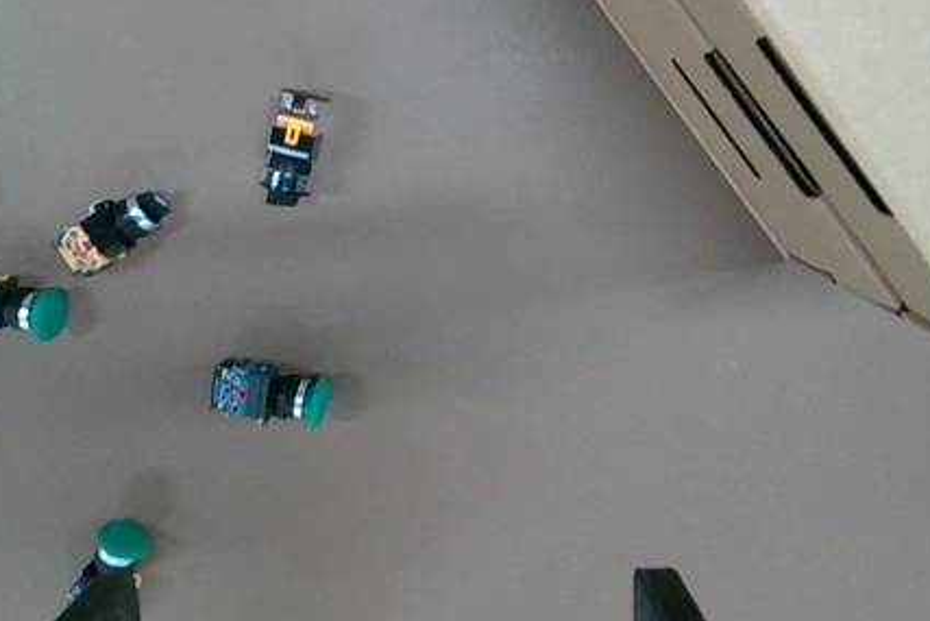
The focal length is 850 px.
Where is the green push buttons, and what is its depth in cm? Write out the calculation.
Position in the image: (271, 391)
Opposite edges: (213, 383), (329, 402)
Apparent size = sqrt((329 - 213)^2 + (402 - 383)^2) = 118 px
Physical size: about 8.2 cm
Depth = focal length * physical size / apparent size = 850 * 8.2 / 118 = 59.1 cm
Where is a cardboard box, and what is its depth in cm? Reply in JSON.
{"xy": [896, 14], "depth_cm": 30.8}
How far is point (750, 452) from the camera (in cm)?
60.9
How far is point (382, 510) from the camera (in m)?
0.632
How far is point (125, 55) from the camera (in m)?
0.572
